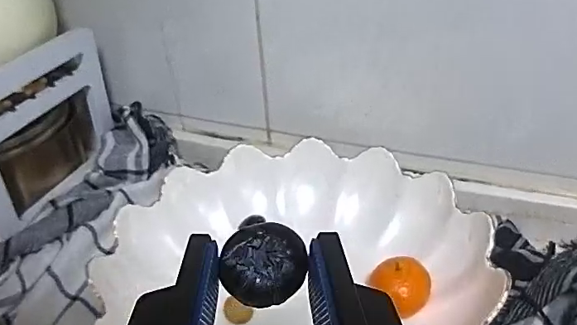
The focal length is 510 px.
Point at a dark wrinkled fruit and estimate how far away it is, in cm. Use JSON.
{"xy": [262, 259], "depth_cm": 11.5}
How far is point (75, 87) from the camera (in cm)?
49.9
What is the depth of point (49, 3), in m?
0.489
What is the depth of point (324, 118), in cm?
46.6
